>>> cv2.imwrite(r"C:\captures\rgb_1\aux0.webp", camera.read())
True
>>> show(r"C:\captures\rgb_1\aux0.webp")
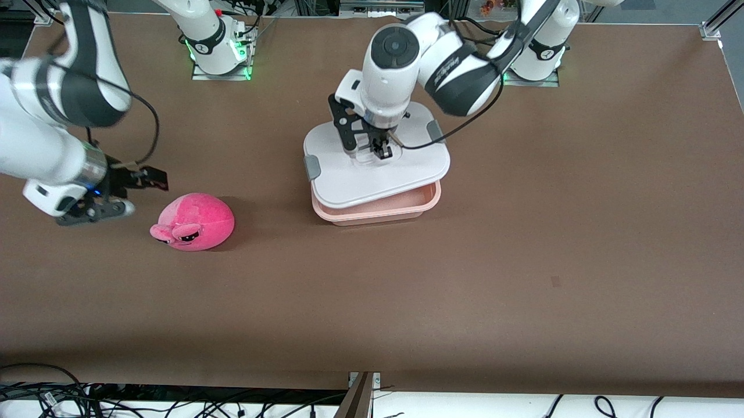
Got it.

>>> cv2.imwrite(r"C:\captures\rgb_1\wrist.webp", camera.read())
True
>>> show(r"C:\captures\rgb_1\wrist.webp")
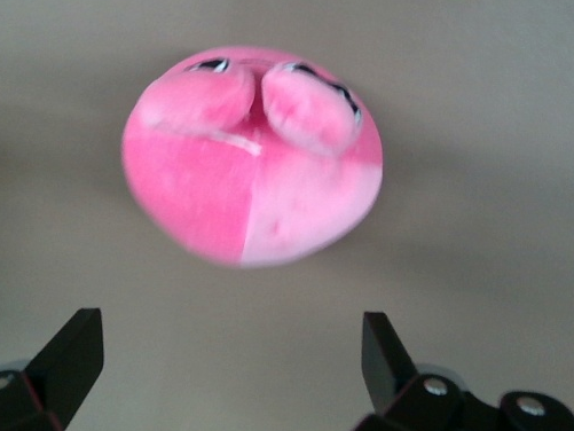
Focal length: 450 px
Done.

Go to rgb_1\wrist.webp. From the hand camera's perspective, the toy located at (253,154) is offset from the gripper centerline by 5.4 cm up.
